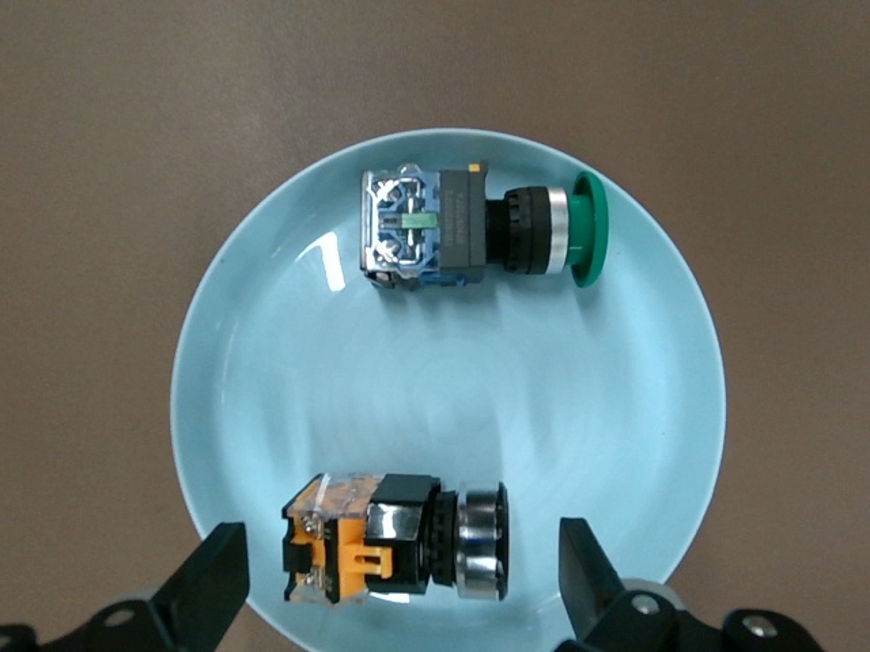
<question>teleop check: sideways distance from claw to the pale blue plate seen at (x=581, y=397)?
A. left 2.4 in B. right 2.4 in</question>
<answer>B.</answer>
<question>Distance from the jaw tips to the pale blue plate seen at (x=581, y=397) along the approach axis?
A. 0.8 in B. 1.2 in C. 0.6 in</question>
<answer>B.</answer>
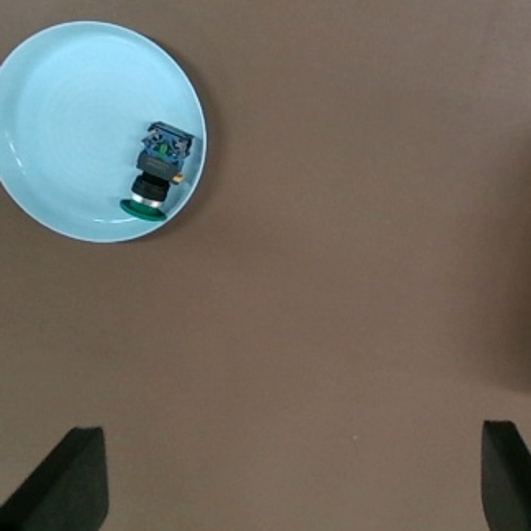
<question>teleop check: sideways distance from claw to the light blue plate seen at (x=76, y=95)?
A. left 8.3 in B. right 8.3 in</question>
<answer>A.</answer>
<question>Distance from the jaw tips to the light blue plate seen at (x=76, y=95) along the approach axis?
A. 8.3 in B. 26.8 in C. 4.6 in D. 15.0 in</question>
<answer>D.</answer>
